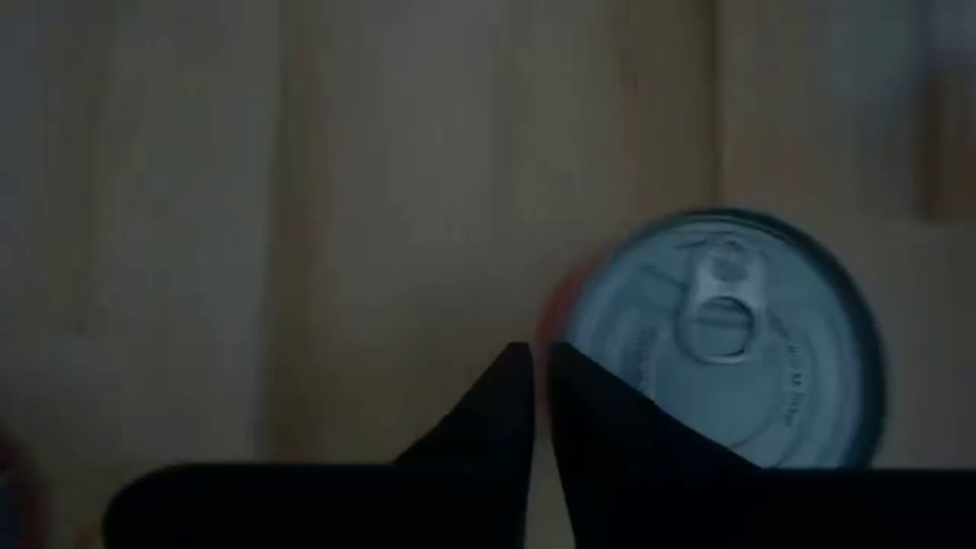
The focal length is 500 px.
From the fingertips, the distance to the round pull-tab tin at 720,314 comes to 5 cm.
